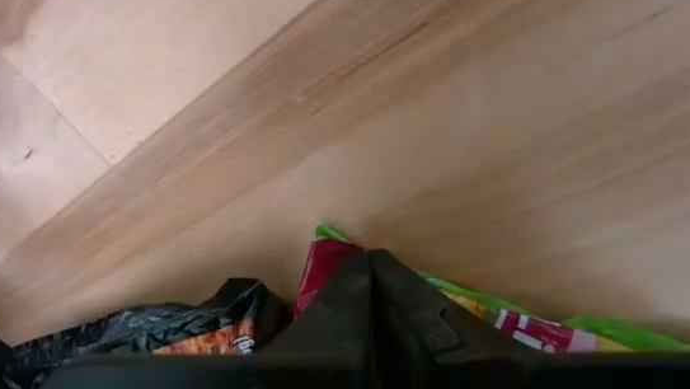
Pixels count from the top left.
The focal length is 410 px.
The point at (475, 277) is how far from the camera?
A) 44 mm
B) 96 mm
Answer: B)
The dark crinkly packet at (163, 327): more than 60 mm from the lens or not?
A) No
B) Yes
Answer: B)
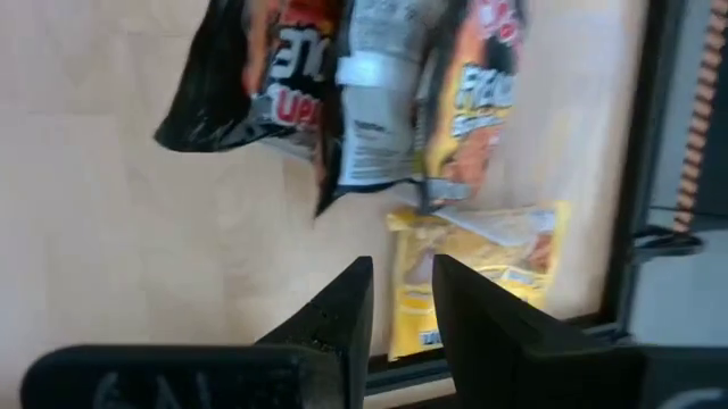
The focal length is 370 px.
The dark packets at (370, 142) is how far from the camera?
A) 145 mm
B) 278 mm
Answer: A)
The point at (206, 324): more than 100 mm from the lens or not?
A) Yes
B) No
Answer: A)
